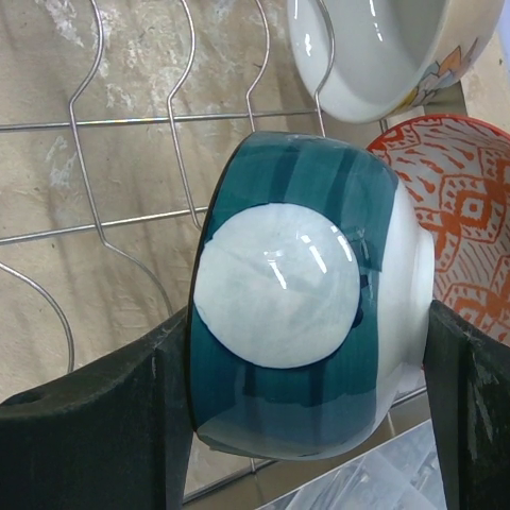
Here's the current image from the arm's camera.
Find the distance between the teal bowl at pixel (296, 308) and the red-patterned bowl at pixel (496, 244). Reply in plain English.
Answer:
Around 6.2 in.
Width across the teal bowl at pixel (296, 308), please. Reply in plain English.
Answer:
I'd put it at 2.6 in.
Identify the one closer to the camera: the top bowl at pixel (381, 53) or the teal bowl at pixel (296, 308). Reply in plain English.
Answer:
That's the teal bowl.
